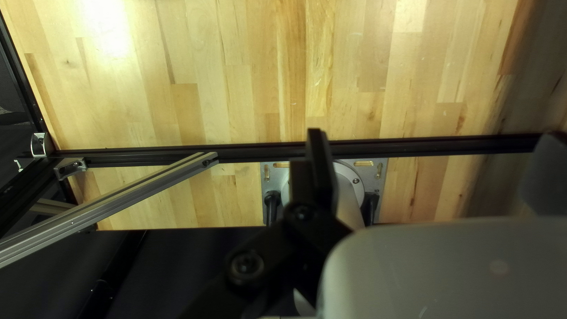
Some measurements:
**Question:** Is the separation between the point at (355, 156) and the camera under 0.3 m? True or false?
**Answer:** False.

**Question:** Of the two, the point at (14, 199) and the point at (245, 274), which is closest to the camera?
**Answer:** The point at (245, 274) is in front.

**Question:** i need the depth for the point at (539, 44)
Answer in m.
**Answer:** It's about 0.443 m away.

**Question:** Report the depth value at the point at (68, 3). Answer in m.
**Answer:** Estimated at 0.412 m.

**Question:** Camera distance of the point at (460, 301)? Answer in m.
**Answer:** About 0.063 m.

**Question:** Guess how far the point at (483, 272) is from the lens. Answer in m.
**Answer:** Around 0.068 m.

